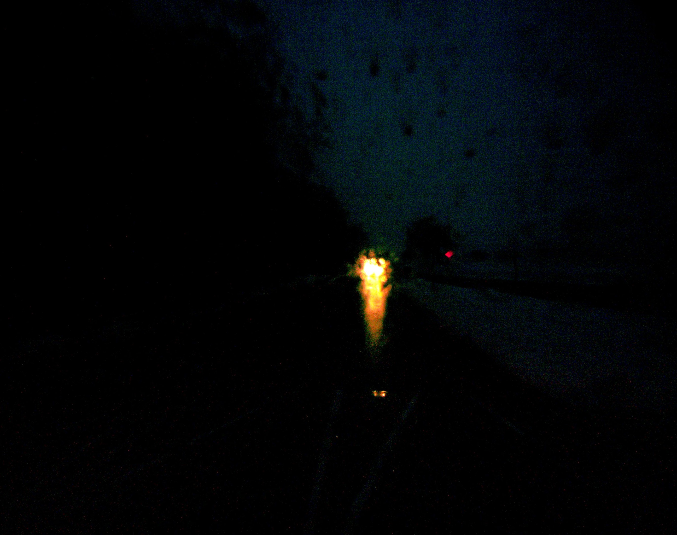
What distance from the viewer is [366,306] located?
9.86 meters

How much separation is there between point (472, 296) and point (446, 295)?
960mm

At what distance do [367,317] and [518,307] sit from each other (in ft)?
15.1

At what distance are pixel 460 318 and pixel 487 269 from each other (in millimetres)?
22737

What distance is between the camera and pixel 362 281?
22.7 metres

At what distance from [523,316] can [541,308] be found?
1438 millimetres

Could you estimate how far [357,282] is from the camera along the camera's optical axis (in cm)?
2195

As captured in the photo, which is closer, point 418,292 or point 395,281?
point 418,292

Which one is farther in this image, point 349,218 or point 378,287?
point 349,218

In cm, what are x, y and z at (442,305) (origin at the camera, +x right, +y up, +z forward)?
(350, -121, 810)

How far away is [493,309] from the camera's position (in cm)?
711

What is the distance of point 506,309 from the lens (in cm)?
688

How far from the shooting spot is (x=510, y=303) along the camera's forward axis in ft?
25.3

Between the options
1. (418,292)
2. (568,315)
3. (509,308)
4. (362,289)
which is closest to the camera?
(568,315)

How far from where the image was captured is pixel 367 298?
474 inches

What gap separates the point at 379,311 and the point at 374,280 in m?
15.2

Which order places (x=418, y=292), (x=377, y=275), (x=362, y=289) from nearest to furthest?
(x=418, y=292) → (x=362, y=289) → (x=377, y=275)

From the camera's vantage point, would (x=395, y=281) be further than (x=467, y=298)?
Yes

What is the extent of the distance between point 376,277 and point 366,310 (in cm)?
1883

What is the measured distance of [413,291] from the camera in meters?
12.5

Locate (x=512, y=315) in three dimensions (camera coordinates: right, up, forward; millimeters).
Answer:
(4488, -1179, 6167)

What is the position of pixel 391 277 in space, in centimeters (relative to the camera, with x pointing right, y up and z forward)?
(577, -85, 2666)

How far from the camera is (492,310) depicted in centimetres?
689
